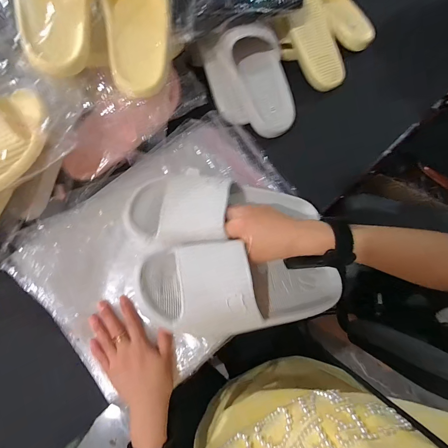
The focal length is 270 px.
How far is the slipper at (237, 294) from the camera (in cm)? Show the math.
Opposite edges: (135, 294), (341, 281)
Actual size parallel to the image plane: about 26.6 cm
Size in pixels = sqrt((341 - 135)^2 + (294 - 281)^2) = 206 px
Depth = focal length * actual size / size in pixels = 270 * 26.6 / 206 = 34.9 cm
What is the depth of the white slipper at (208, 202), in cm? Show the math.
Opposite edges: (126, 225), (312, 205)
Actual size parallel to the image plane: about 26.4 cm
Size in pixels = sqrt((312 - 126)^2 + (225 - 205)^2) = 187 px
Depth = focal length * actual size / size in pixels = 270 * 26.4 / 187 = 38.1 cm
